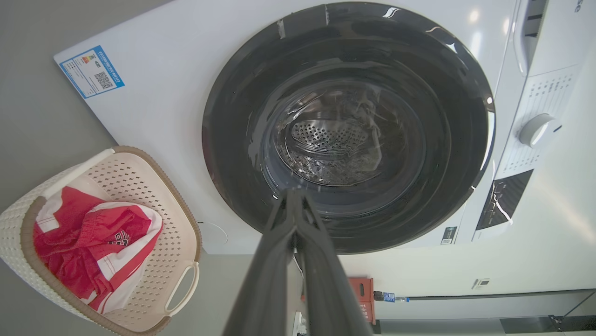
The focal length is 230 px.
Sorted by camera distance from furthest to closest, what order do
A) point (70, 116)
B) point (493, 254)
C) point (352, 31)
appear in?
point (493, 254) > point (70, 116) > point (352, 31)

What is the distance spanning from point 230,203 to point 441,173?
1.350ft

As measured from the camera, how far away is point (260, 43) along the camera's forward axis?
304 millimetres

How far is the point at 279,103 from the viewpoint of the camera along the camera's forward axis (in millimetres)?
381

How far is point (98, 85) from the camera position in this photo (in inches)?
15.65

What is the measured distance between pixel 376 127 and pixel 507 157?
9.89 inches

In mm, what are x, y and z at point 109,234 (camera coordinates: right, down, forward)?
(-336, 102, 401)

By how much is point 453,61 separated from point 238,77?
0.955 feet

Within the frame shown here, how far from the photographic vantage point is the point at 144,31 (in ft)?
1.10

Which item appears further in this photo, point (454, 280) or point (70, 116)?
point (454, 280)

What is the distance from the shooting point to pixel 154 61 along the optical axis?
36.1cm

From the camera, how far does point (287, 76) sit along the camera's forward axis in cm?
33.9

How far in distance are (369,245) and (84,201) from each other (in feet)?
1.91

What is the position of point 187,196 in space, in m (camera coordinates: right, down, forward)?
(-0.264, 0.044, 0.552)

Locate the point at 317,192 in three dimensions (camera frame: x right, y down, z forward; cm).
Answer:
(4.8, 3.2, 52.5)

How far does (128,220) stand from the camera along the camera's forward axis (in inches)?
17.63

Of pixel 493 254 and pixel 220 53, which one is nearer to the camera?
pixel 220 53

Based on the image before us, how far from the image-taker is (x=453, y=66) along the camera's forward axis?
0.943 ft

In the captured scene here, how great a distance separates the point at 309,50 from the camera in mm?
304

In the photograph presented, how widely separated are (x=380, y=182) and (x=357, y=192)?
5.6cm

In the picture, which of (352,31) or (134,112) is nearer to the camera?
(352,31)

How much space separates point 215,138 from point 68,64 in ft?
0.95

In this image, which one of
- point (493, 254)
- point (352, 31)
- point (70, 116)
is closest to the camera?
point (352, 31)
